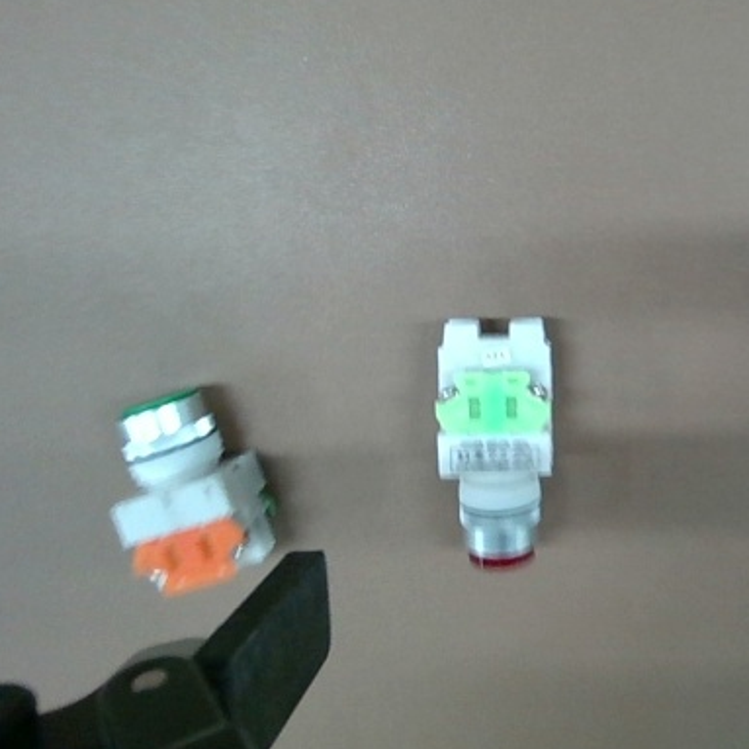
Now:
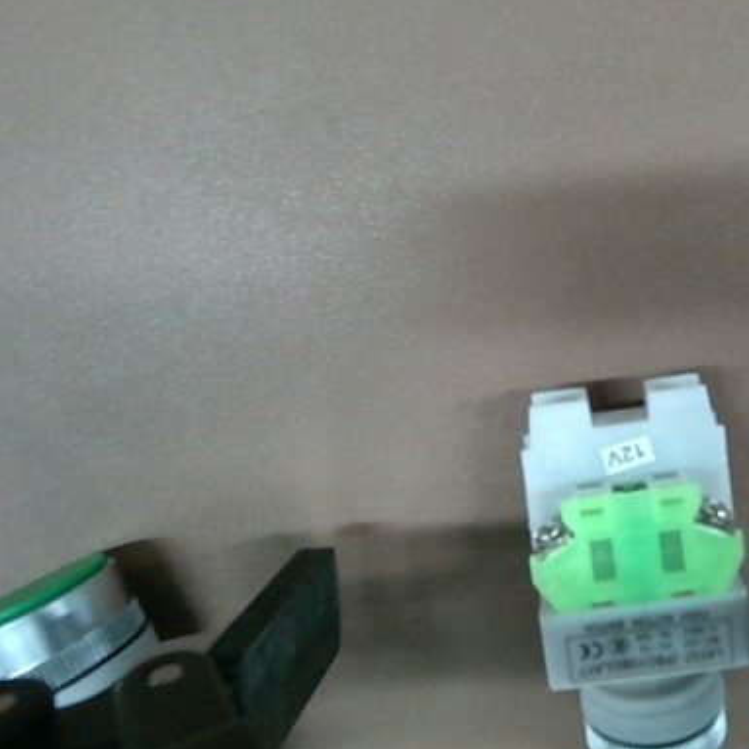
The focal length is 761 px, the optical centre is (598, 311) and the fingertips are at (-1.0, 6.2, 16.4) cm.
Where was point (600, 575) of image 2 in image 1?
[472, 415]
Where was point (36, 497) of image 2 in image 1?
[156, 351]
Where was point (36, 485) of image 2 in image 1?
[157, 345]
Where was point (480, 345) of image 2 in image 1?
[424, 291]
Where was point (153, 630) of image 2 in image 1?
[219, 434]
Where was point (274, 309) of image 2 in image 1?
[307, 258]
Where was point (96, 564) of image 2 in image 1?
[190, 391]
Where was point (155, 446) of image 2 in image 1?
[228, 330]
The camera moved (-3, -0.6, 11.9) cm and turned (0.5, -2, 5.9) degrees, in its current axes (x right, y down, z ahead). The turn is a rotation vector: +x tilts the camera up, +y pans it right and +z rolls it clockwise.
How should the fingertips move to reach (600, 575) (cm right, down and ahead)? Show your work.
In image 1: (472, 415)
Lens distortion: small
Corrected for the turn = (472, 415) rotated by (-0.5, 2, -5.9) degrees = (511, 432)
Parallax in y = 432 - 575 = -143 px
Pixels from centre = 432 - 311 = 121 px
Depth = (focal length * move down - pixels from centre * move ahead) / parallax = (761 * (-0.6) - 121 * 11.9) / (-143) = (-456.6 - 1439.9) / (-143) = -1896.5 / (-143) = 13.3 cm
Right of the camera = (x - centre x) * depth / focal length = (600 - 598) * 13.3 / 761 = 0.0 cm
Down from the camera = (y - centre y) * depth / focal length = (575 - 311) * 13.3 / 761 = 4.6 cm
Offset = (right, down, depth) - fingertips = (0.0, 4.6, 13.3) - (-1.0, 6.2, 16.4) = (1.0, -1.6, -3.1) cm
Would closing now pinch that exact spot? no
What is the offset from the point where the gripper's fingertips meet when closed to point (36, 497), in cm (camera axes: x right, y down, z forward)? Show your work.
In image 1: (156, 351)
Lens distortion: small
Corrected for the turn = (156, 351) rotated by (-0.5, 2, -5.9) degrees = (197, 400)
Parallax in x = 197 - 36 = 161 px
Pixels from centre = 197 - 598 = -401 px
Depth = (focal length * move right - pixels from centre * move ahead) / parallax = (761 * (-3) - (-401) * 11.9) / 161 = (-2283 - (-4771.9)) / 161 = 2488.9 / 161 = 15.5 cm
Right of the camera: about -11.6 cm
Down from the camera: about 3.8 cm
Offset = (right, down, depth) - fingertips = (-11.6, 3.8, 15.5) - (-1.0, 6.2, 16.4) = (-10.6, -2.4, -0.9) cm
Would closing now pinch that exact spot? no
